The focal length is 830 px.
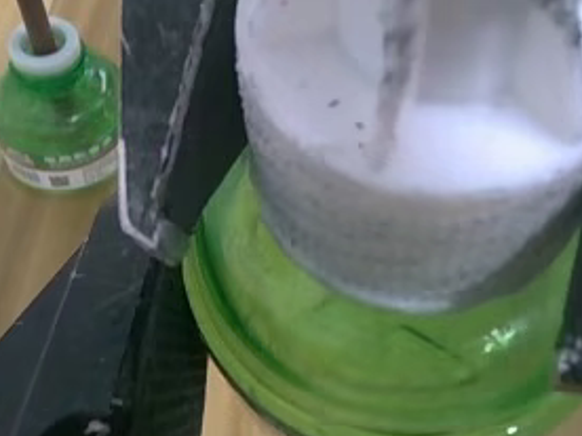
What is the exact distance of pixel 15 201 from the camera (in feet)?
1.00

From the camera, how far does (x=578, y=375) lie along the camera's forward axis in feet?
0.21

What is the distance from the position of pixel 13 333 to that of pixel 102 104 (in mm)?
209

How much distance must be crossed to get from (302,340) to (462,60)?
0.03 metres

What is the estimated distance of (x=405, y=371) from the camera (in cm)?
7.2

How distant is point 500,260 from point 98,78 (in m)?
0.22

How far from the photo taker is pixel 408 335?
0.07m

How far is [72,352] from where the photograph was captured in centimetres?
6.7

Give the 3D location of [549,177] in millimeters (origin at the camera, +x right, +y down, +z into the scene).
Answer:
(17, -3, 56)

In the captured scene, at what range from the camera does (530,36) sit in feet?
0.17

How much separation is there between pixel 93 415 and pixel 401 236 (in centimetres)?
2.6

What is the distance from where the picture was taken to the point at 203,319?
0.247 ft

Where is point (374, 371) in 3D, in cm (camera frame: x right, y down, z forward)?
(0.7, 1.3, 7.2)

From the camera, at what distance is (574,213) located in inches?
2.38

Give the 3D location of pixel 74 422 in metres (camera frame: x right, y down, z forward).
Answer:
(-0.015, 0.014, 0.063)

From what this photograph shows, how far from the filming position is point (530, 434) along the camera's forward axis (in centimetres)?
7.4

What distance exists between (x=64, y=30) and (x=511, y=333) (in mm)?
214
